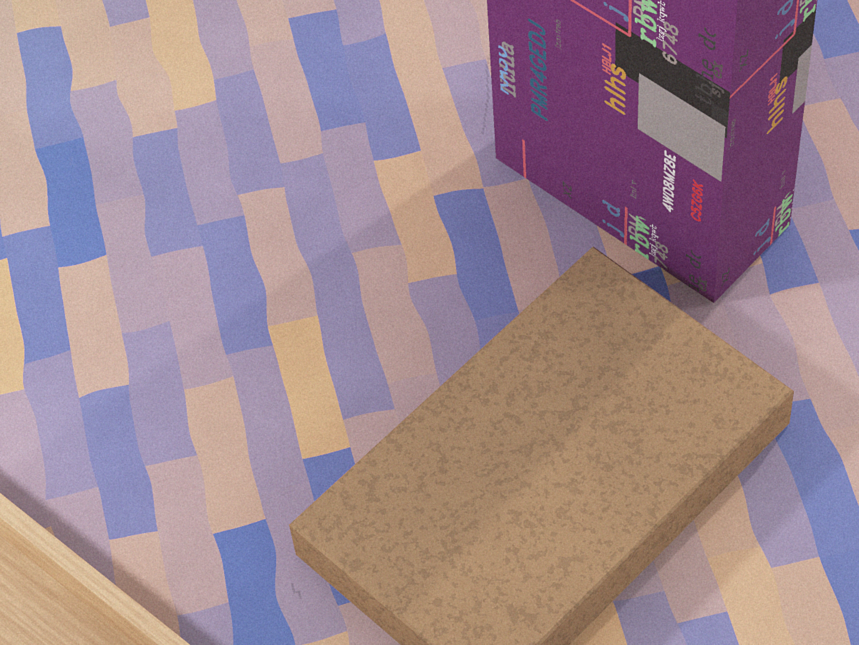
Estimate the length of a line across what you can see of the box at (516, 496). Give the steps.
True size: about 13.8 cm
Endpoints: (383, 630), (694, 319)
Size in pixels = sqrt((694 - 383)^2 + (630 - 319)^2) = 440 px
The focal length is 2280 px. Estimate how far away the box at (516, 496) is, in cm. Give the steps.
Distance from the camera = focal length * true size / size in pixels = 2280 * 13.8 / 440 = 71.5 cm
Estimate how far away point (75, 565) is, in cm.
67.7
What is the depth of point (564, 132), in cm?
73.3
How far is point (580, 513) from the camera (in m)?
0.68
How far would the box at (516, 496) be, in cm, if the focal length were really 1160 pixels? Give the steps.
Distance from the camera = focal length * true size / size in pixels = 1160 * 13.8 / 440 = 36.4 cm
